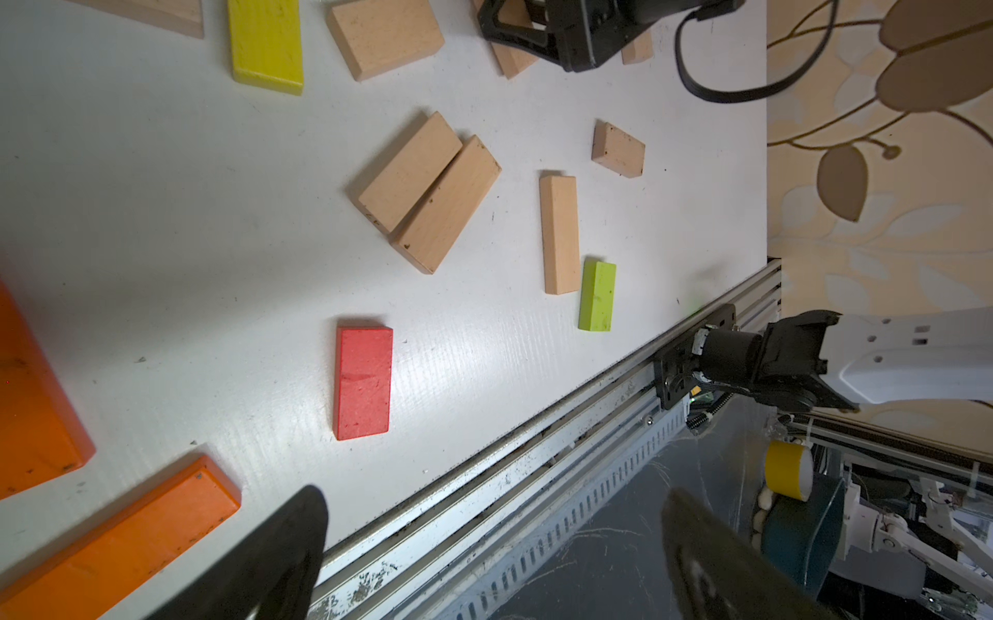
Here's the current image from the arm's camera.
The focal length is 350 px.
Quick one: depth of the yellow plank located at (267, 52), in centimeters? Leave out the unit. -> 16.1
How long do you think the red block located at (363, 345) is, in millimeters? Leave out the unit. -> 59
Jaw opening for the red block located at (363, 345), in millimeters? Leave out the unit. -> 29
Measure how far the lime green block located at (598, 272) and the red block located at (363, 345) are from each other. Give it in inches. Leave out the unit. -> 8.2
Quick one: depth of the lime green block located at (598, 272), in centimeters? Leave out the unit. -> 30.9
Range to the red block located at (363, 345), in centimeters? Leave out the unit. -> 19.7
